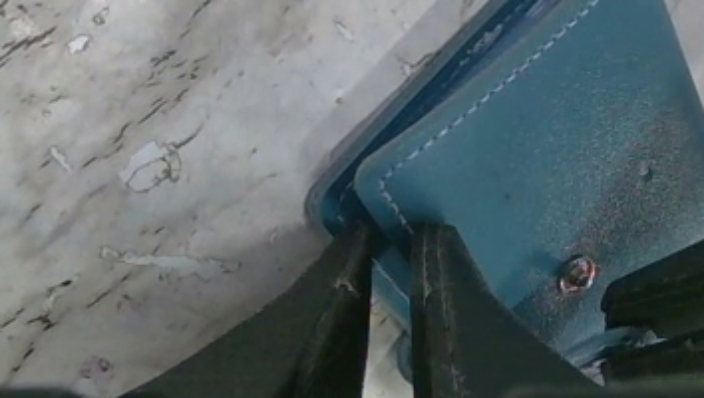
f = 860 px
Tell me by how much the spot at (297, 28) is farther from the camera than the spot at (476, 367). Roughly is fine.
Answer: Approximately 0.05 m.
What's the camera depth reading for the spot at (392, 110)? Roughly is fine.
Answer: 0.15 m.
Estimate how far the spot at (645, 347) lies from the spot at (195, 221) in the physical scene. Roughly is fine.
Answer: Estimated: 0.08 m.
